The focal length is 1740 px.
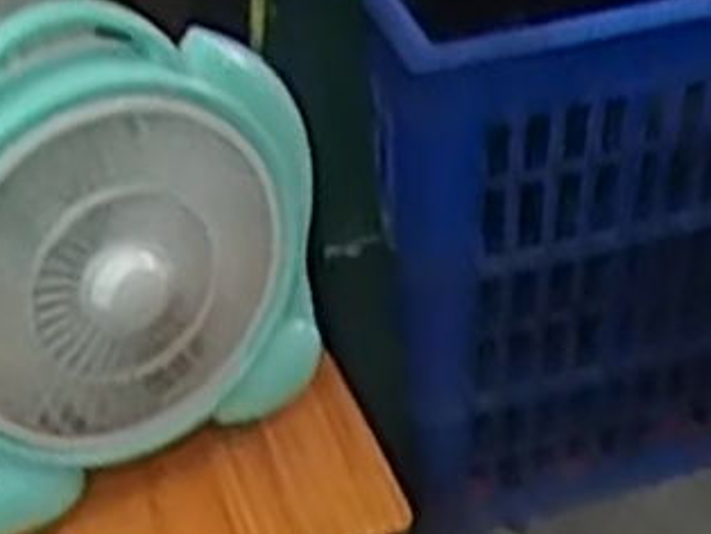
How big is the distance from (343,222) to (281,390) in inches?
11.89

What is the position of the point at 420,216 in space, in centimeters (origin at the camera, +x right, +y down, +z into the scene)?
(4.5, -3.5, 120.8)

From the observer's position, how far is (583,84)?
3.713 ft

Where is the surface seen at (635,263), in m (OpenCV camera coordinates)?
(0.207, -0.003, 1.282)

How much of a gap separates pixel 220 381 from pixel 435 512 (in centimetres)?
49.3

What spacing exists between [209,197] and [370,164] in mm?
339

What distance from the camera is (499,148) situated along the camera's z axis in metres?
1.157

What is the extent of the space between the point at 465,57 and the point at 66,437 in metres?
0.365

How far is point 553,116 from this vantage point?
114.9 cm

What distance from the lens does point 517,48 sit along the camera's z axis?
109.6 cm

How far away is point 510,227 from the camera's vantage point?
1217 mm

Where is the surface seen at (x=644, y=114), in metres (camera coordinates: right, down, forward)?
(0.196, -0.104, 1.179)

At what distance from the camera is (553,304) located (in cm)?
128.9

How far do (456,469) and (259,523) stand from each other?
0.508 metres

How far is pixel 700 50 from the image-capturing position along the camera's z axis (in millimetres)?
1134

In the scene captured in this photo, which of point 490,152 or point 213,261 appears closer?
point 213,261

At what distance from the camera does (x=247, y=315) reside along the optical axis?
911mm

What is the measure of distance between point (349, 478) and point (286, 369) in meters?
0.068

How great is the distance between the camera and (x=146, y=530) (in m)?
0.897
